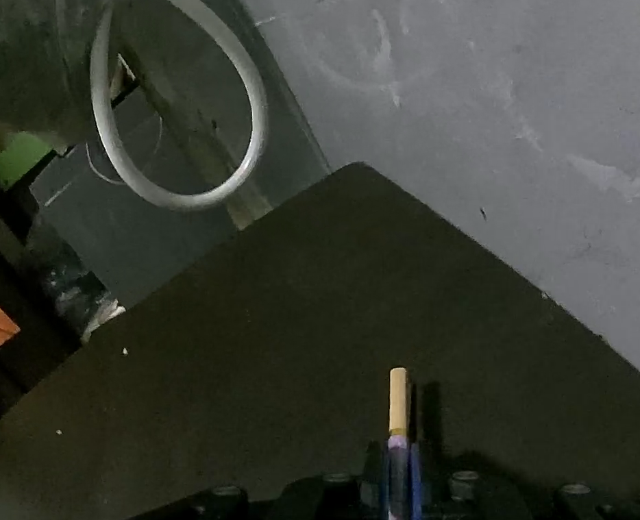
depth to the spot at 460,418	162 millimeters.
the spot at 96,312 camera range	1438 millimeters.
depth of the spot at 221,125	600 millimeters.
